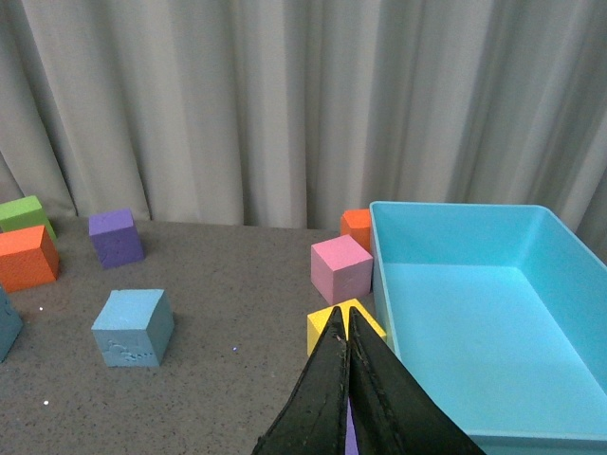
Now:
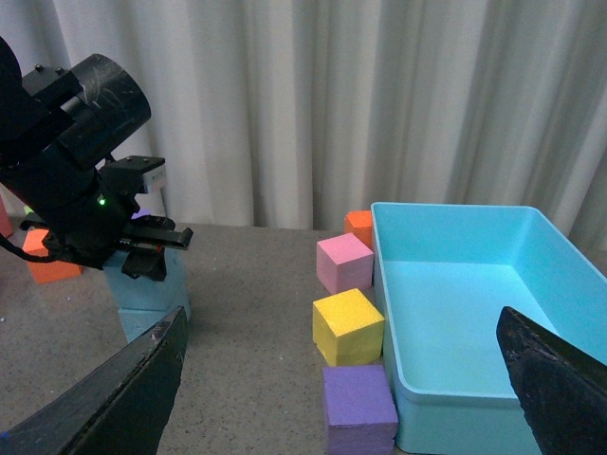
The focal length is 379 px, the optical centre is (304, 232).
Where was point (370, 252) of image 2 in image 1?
[369, 256]
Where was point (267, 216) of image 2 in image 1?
[259, 214]
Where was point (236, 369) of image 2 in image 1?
[224, 388]
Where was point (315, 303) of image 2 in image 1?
[309, 316]
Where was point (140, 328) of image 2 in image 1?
[117, 345]
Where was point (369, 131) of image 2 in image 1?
[366, 123]
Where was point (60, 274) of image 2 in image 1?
[32, 280]
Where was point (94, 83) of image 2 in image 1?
moved
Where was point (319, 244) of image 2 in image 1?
[313, 247]
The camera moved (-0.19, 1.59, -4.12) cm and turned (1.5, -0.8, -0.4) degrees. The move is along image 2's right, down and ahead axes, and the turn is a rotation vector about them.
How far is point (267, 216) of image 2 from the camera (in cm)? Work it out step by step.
Match in image 1: (259, 214)
Lens distortion: small
With the camera's turn undone = (259, 214) rotated by (-1.5, 0.8, 0.4) degrees = (264, 224)
Parallax in y = 224 - 216 = 8 px, too small to triangulate
Depth by eye ≈ 72.7 cm
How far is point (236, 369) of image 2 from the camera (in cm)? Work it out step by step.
Match in image 1: (224, 388)
Lens distortion: small
With the camera's turn undone = (224, 388) rotated by (-1.5, 0.8, 0.4) degrees = (228, 399)
Parallax in y = 399 - 369 = 30 px
Pixels from centre = 399 - 232 = 167 px
Depth = (focal length * move down - pixels from centre * move ahead) / parallax = (379 * 1.59 - 167 * (-4.12)) / 30 = (602.61 - (-688.04)) / 30 = 1290.65 / 30 = 43.0 cm
